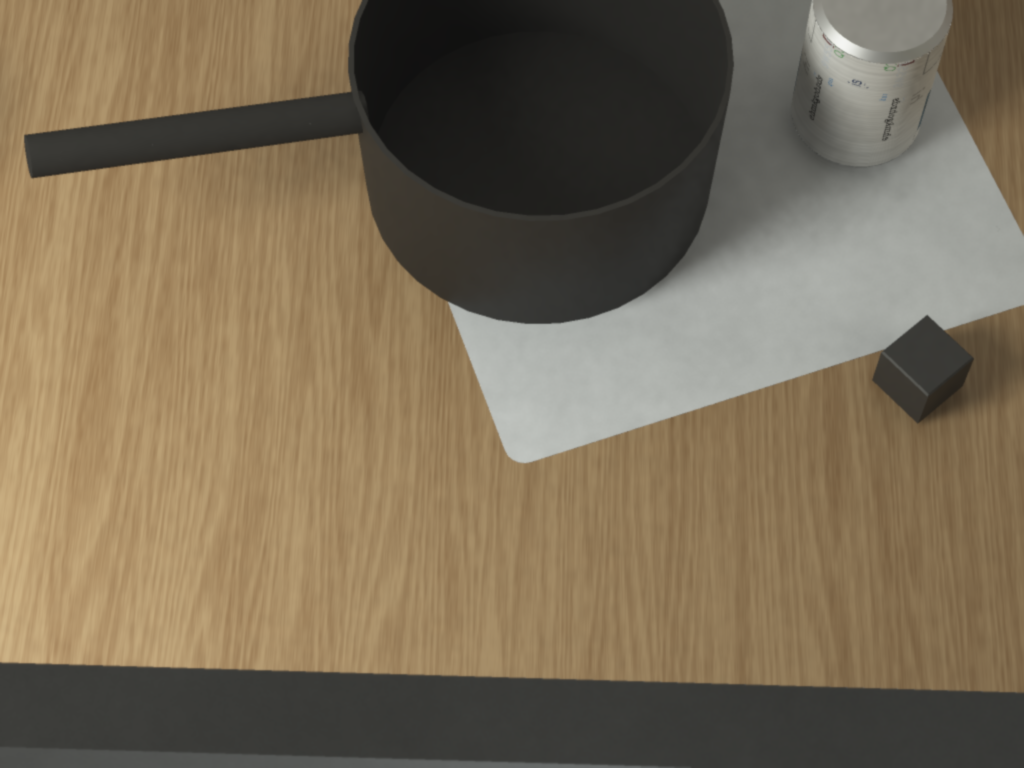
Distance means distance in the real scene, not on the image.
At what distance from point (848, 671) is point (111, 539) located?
0.385 metres

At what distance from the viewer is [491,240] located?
1129 millimetres

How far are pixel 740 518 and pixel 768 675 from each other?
0.087 meters

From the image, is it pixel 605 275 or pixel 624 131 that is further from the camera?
pixel 624 131

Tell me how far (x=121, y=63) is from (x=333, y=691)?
841 millimetres

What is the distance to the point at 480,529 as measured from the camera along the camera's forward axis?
45.46 inches

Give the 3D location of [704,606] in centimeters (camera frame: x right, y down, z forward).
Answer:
(9.9, 11.4, 113.6)

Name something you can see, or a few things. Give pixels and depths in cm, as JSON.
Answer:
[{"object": "can", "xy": [867, 76], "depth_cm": 117.0}, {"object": "block", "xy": [922, 369], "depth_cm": 115.8}]

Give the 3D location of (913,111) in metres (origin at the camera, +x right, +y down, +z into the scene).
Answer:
(0.219, -0.149, 1.212)

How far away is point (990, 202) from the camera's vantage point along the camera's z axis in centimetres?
124.3

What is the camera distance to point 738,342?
120.3cm

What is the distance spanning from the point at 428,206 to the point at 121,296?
0.649 ft

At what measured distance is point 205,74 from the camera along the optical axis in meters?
1.282

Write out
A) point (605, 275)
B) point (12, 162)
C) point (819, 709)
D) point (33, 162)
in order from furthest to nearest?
point (12, 162)
point (605, 275)
point (33, 162)
point (819, 709)

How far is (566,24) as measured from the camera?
1.281 meters

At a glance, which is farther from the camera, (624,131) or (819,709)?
(624,131)

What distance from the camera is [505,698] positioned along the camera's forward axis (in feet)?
1.656

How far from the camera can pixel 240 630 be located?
3.707ft
